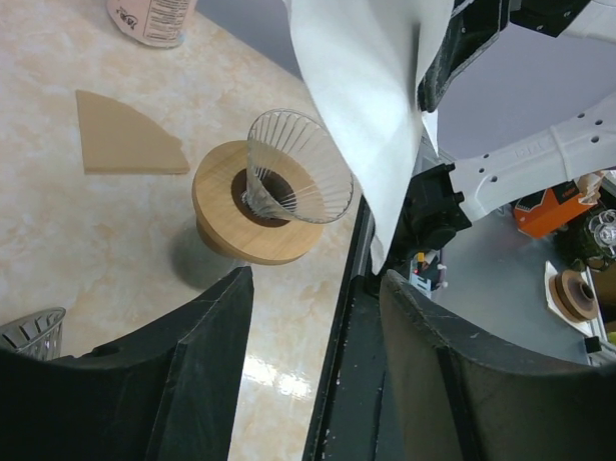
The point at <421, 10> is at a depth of 13.3 cm.
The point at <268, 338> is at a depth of 43.5 cm.
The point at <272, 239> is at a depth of 32.1 cm.
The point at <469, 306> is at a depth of 62.3 cm.
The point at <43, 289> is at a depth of 34.9 cm.
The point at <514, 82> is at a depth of 67.1 cm.
